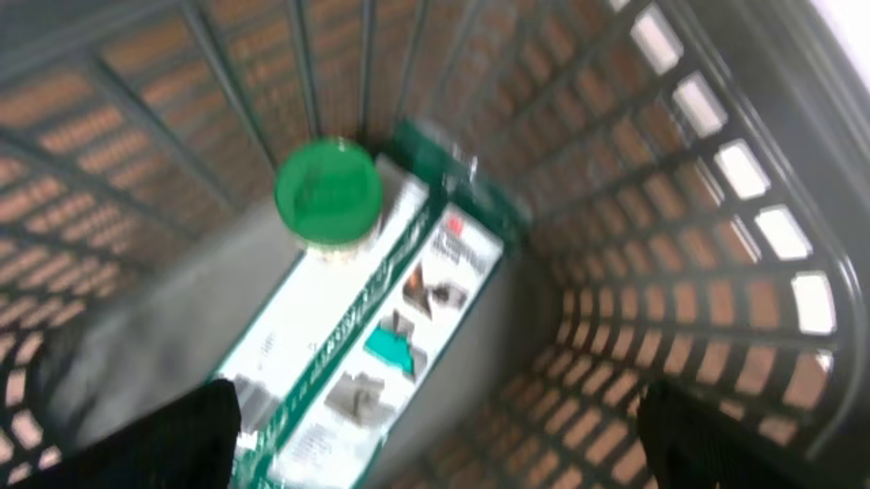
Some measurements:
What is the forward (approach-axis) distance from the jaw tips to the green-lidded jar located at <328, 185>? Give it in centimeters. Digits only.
19.1
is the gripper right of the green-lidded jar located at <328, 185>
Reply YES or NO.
YES
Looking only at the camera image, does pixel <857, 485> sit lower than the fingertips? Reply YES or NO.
YES
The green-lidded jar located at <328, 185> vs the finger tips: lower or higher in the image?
higher
